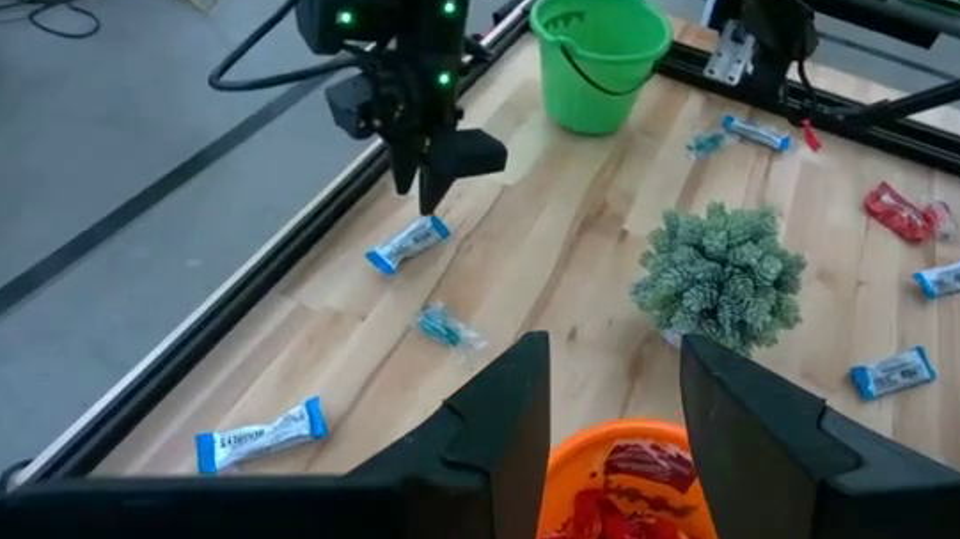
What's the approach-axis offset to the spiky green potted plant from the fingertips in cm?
32.9

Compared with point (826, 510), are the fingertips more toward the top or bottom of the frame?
top

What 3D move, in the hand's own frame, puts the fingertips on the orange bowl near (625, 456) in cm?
right by 2.8, down by 19.2, forward by 20.8

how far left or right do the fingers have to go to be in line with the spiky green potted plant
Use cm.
right by 10.9

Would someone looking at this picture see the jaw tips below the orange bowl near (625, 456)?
no

